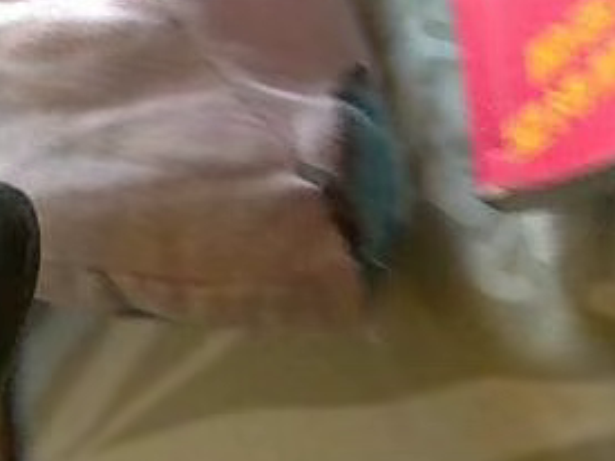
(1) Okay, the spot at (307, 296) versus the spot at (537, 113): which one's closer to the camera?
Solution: the spot at (537, 113)
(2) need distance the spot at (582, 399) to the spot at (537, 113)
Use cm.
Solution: 4.2 centimeters
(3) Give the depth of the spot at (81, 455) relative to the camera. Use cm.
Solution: 19.6 centimeters
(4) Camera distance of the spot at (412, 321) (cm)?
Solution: 14.5 centimeters
